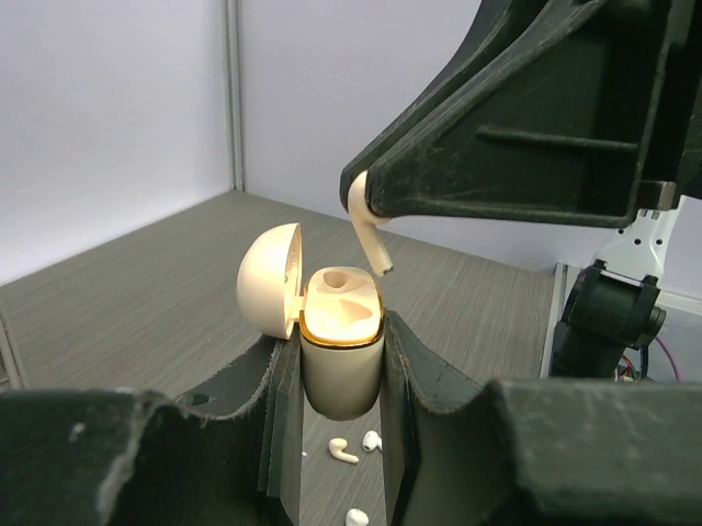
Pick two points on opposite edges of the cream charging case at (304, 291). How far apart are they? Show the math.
True span ≈ 5.0 cm
Edge pixels: (261, 235), (378, 389)
Span in the image = √((378 - 261)² + (389 - 235)²) = 193 px
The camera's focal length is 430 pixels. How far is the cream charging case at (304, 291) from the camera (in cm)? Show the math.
Depth = focal length × true span / span in the image = 430 × 5.0 / 193 = 11.1 cm
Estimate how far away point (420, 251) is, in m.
0.792
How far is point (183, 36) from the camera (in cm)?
78.7
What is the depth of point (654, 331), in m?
0.431
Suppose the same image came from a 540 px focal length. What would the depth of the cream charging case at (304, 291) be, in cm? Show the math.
Depth = focal length × true span / span in the image = 540 × 5.0 / 193 = 14.0 cm
